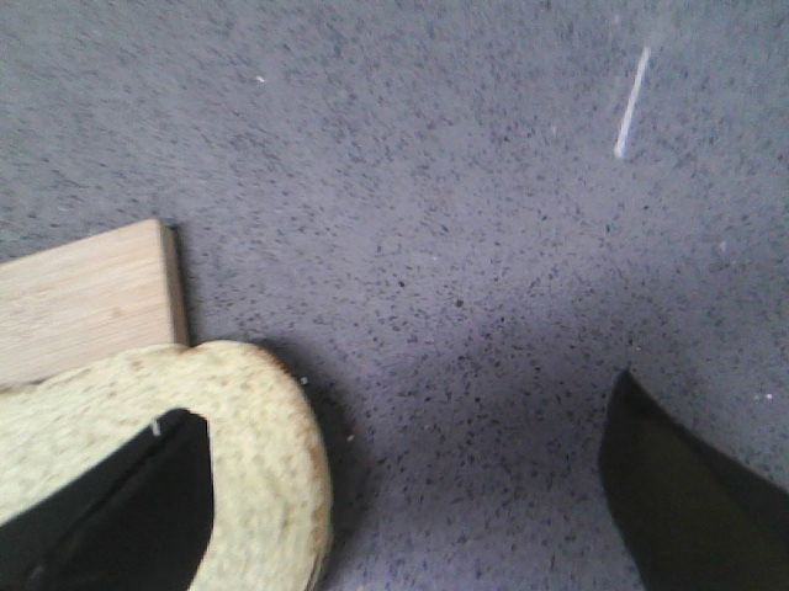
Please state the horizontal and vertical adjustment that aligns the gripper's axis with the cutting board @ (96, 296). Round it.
0.13 m left, 0.03 m down.
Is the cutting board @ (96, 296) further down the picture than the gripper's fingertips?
No.
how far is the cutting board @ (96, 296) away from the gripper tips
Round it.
0.20 m.
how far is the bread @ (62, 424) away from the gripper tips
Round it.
0.17 m.
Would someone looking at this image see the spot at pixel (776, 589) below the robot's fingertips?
Yes.
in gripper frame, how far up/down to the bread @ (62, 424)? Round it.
0.06 m down.
